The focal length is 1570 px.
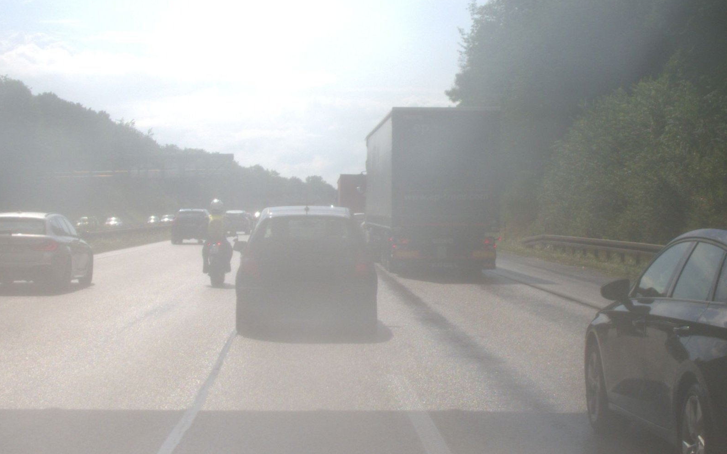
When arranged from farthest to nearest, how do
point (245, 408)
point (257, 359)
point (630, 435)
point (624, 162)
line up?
point (624, 162) > point (257, 359) > point (245, 408) > point (630, 435)

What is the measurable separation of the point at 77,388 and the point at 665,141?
44485 millimetres

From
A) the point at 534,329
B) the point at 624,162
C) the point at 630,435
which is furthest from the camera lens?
the point at 624,162

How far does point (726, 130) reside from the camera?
50.9 metres

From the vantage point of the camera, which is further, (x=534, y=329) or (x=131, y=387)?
(x=534, y=329)

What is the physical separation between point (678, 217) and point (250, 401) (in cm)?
3859

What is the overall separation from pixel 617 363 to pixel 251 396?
3419mm

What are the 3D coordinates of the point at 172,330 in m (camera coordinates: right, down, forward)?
(-2.40, 1.29, 19.70)

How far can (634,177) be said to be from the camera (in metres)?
56.6

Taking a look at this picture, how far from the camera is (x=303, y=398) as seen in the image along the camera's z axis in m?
12.8

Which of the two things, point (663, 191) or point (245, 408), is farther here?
point (663, 191)

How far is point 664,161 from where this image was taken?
49890 mm

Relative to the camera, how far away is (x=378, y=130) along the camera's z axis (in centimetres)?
3676

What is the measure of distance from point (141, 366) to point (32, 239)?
12.8 meters

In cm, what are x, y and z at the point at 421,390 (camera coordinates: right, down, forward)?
(49, 138, 1336)

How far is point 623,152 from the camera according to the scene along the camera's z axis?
197 feet

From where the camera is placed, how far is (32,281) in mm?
28039

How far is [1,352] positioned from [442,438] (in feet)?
24.8

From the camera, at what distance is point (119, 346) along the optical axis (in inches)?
703

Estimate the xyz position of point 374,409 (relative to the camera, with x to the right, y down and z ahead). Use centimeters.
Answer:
(9, 141, 1219)

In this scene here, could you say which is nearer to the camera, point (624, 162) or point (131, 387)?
point (131, 387)

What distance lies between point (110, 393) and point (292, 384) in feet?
5.61

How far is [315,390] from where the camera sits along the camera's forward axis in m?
13.1
